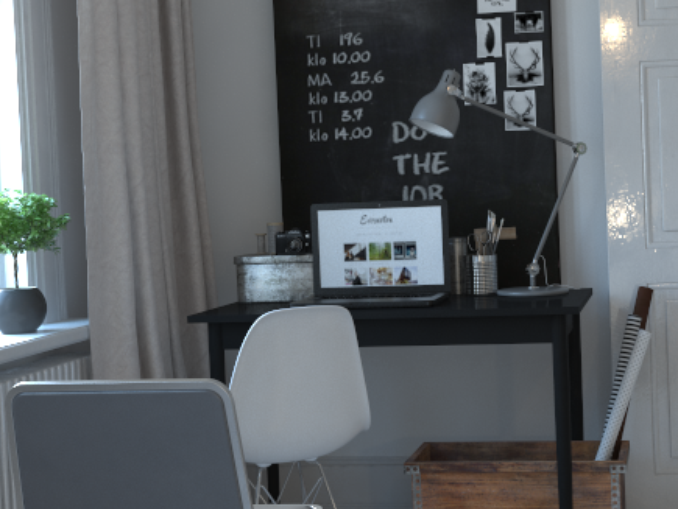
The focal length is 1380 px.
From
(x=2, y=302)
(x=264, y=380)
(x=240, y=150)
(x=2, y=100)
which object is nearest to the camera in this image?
(x=264, y=380)

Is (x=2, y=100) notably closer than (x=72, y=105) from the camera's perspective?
Yes

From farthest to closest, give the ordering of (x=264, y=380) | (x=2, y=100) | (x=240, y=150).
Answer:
1. (x=240, y=150)
2. (x=2, y=100)
3. (x=264, y=380)

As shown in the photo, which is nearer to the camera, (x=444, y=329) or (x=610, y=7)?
(x=444, y=329)

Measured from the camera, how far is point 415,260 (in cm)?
437

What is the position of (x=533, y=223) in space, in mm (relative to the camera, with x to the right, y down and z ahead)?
(652, -104, 4594)

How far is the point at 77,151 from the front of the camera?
4481mm

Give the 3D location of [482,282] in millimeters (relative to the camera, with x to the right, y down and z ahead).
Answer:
(457, 89, 4385)

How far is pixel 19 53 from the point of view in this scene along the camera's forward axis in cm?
412

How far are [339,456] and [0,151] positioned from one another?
62.8 inches

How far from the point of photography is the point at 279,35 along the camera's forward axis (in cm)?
477

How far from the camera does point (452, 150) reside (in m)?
4.65

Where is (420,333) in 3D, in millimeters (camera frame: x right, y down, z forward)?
(237, 232, 4029)

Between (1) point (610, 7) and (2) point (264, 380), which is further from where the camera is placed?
(1) point (610, 7)

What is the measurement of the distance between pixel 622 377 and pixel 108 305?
1585 mm

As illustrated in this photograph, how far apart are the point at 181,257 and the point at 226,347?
0.56 meters

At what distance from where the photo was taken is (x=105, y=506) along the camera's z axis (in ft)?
8.29

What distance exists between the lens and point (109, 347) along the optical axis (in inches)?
164

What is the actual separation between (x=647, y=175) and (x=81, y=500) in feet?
8.11

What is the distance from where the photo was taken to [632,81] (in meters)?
4.39

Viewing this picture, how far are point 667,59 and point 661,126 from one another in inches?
8.5

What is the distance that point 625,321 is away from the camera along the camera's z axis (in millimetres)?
4429

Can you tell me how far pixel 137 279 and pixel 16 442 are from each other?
173cm
